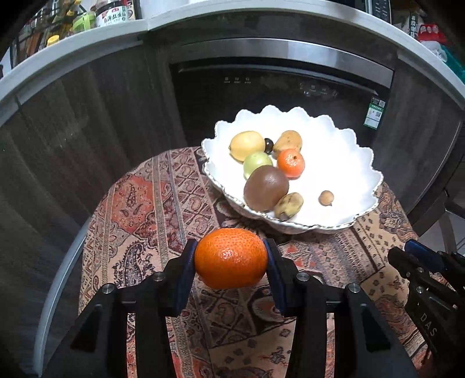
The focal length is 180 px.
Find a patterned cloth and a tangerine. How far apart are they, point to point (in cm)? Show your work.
Patterned cloth: at (233, 332), depth ≈ 15.6 cm
Tangerine: at (231, 257), depth ≈ 9.0 cm
Difference across the image ≈ 11.7 cm
Depth difference = 15.6 − 9.0 = 6.6 cm
Straight-line distance = √(difference across the image² + depth difference²) = √(11.7² + 6.6²) = 13.4 cm
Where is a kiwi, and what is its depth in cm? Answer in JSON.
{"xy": [267, 185], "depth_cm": 21.4}
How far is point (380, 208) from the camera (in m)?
0.24
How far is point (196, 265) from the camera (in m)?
0.10
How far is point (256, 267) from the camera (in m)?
0.09
